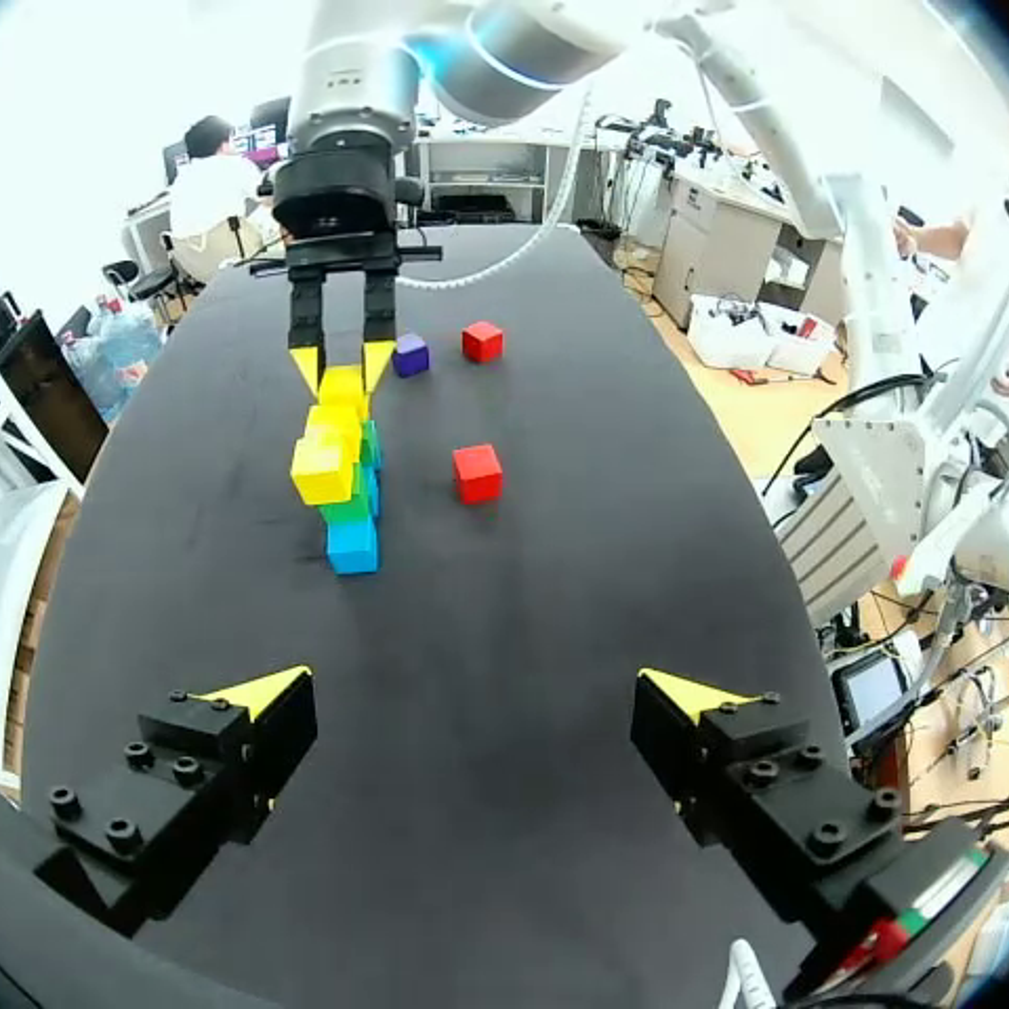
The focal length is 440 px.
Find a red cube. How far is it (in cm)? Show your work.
Location: (478, 467)
Endpoints: (474, 446), (483, 502)
Apparent span = sqrt((483 - 474)**2 + (502 - 446)**2) = 57 px
Real span ~ 4.3 cm
Depth = focal length * real span / apparent span = 440 * 4.3 / 57 = 33.2 cm
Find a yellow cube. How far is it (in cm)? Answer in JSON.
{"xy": [322, 474], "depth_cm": 25.1}
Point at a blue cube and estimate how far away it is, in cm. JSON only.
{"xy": [352, 541], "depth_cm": 28.6}
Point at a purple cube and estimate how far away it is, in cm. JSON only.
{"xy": [413, 352], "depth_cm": 41.3}
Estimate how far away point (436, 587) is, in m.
0.305
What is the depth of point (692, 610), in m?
0.290
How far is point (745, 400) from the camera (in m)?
1.624
